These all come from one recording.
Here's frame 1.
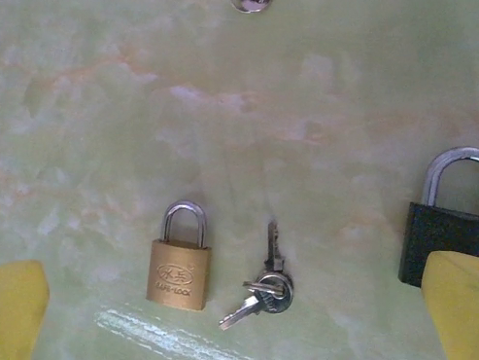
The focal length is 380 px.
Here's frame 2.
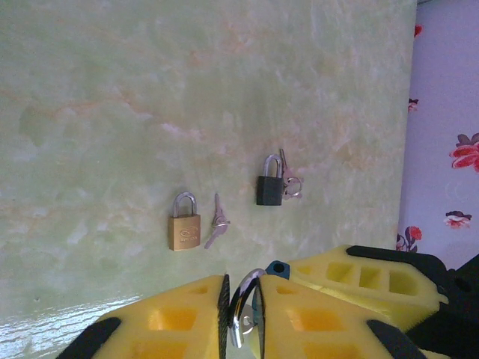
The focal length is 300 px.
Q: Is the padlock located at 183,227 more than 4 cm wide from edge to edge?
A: No
